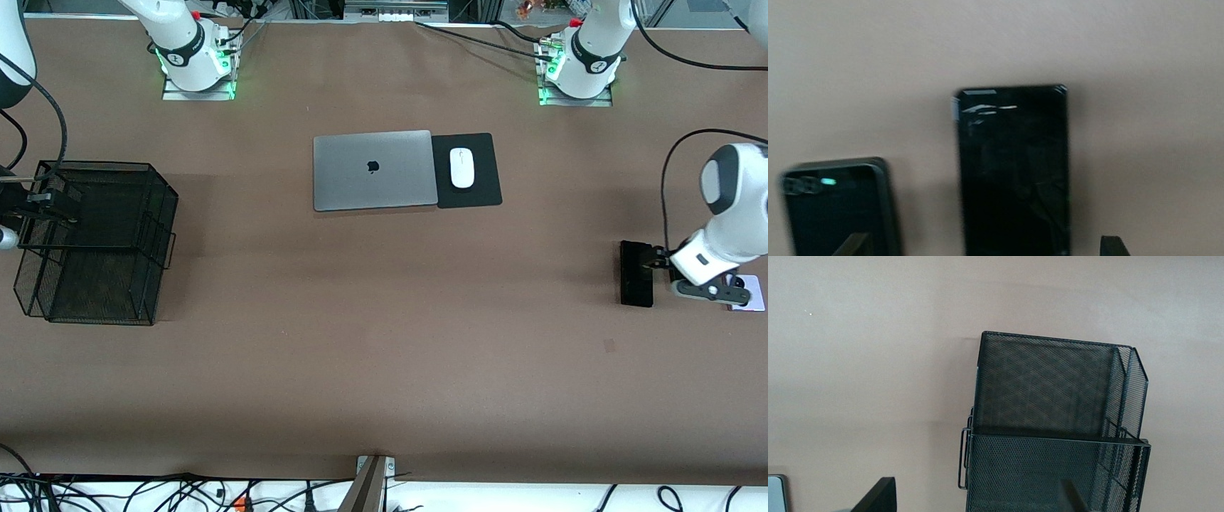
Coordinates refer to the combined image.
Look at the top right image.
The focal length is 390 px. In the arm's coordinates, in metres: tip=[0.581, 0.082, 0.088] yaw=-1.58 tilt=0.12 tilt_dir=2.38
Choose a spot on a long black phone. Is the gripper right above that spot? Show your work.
Long black phone: pixel (1013, 198)
Going straight down, the gripper lands at: (1004, 179)
Error right in the image ≈ 0.005 m
Error up in the image ≈ -0.014 m
Image right, in the arm's axes = (cos(yaw), sin(yaw)) = (cos(-1.58), sin(-1.58)) = (-0.009, -1.000)
Image up, in the arm's axes = (-sin(yaw), cos(yaw)) = (1.000, -0.009)
Move = error right × image right + error up × image up = 0.005 × (-0.009, -1.000) + (-0.014) × (1.000, -0.009) = (-0.014, -0.005) m
Goal = tip + move = (0.581, 0.082) + (-0.014, -0.005) = (0.567, 0.077) m
Distance to move = √((-0.014)² + (-0.005)²) = 0.015 m
Lined up (within 0.02 m)? 0.015 < 0.02, so yes
